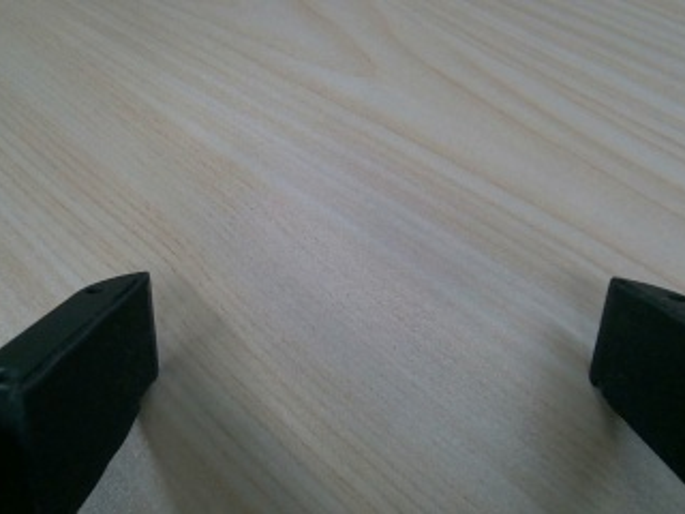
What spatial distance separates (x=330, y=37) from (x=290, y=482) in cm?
12.6

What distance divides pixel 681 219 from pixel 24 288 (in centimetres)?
15.9

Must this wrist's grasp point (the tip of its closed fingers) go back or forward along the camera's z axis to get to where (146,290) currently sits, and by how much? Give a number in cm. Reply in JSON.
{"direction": "back", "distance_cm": 3.5}

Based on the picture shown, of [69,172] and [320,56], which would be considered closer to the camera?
[69,172]

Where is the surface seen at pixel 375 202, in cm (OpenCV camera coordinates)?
(0.8, -1.4, 11.8)

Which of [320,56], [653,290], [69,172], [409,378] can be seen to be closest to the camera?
[653,290]

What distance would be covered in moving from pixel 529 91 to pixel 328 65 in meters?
0.060

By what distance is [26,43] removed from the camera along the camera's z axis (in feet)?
0.471

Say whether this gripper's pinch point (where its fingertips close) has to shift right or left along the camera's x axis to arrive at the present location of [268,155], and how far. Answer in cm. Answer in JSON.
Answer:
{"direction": "left", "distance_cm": 2.5}

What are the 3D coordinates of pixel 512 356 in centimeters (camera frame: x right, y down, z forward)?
(3.6, 2.1, 10.0)

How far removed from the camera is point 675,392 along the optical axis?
69 mm

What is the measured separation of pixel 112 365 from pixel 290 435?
1.54 inches

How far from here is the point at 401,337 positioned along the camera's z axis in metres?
0.101

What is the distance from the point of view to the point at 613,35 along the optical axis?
0.491 ft

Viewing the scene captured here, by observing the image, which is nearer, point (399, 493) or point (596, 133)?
point (399, 493)

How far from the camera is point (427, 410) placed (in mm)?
94

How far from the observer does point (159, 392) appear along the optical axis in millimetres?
95

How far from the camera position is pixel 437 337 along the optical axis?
10.2cm

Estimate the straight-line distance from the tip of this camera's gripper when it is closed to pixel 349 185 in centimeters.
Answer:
2.6

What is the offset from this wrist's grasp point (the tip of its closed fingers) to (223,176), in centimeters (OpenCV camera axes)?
(-3.6, -2.7, 0.8)

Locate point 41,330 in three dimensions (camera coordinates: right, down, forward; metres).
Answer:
(-0.040, 0.010, 0.061)

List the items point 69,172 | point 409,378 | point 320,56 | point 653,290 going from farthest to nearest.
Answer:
point 320,56 > point 69,172 > point 409,378 > point 653,290

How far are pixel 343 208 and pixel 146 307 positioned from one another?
55mm

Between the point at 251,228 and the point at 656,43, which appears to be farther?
the point at 656,43

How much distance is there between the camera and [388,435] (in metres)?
0.092

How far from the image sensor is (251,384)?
0.315ft

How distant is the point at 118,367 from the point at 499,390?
0.073 m
